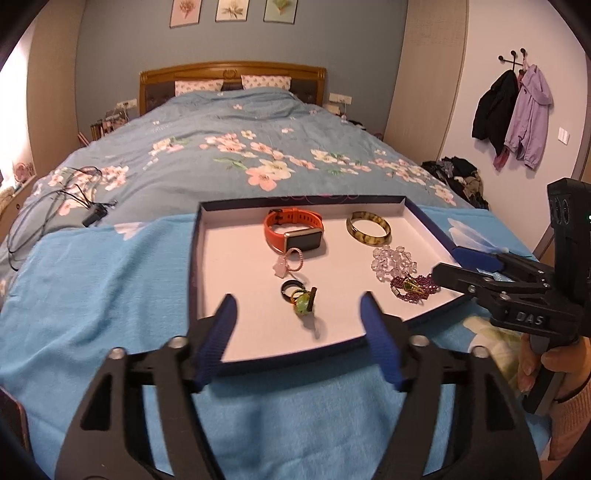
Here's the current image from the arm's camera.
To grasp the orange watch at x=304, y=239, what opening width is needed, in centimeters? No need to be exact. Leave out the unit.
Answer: 6
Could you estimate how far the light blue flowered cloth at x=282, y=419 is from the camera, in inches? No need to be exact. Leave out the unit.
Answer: 5
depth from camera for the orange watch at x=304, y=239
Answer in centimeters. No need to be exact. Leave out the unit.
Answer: 23
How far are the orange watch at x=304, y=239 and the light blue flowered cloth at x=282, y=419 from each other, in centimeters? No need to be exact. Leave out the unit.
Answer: 17
